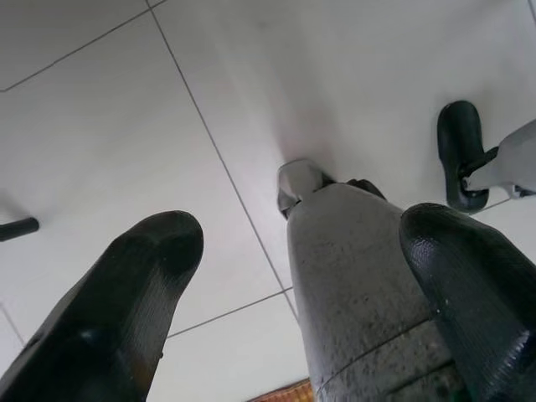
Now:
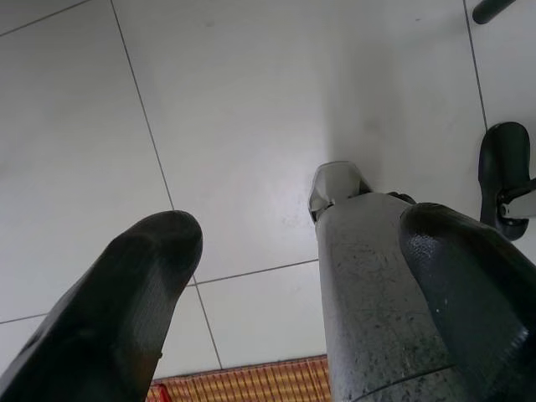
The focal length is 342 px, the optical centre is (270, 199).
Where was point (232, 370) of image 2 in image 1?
hidden
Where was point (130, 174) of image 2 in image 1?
[210, 189]
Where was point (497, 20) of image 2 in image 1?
out of view
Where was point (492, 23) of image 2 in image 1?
out of view
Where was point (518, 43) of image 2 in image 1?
out of view
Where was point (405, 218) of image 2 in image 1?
on the gripper
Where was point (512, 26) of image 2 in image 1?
out of view
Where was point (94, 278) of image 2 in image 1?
on the gripper
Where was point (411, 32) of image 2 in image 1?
out of view
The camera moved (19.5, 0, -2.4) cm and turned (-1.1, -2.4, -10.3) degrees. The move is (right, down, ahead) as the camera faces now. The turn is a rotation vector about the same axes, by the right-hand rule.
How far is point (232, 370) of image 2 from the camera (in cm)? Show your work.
Match in image 1: hidden, so can't triangulate
Estimated depth ≈ 74.6 cm
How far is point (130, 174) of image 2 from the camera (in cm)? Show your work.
Match in image 1: (210, 189)
Lens distortion: small
With the camera's turn undone = (210, 189) rotated by (1.1, 2.4, 10.3) degrees = (228, 173)
Shift in x = 228 - 130 = 98 px
Pixels from centre = 228 - 270 = -42 px
Depth = (focal length * move right - pixels from centre * move ahead) / shift = (342 * 19.5 - (-42) * (-2.4)) / 98 = (6669 - 100.8) / 98 = 6568.2 / 98 = 67.0 cm
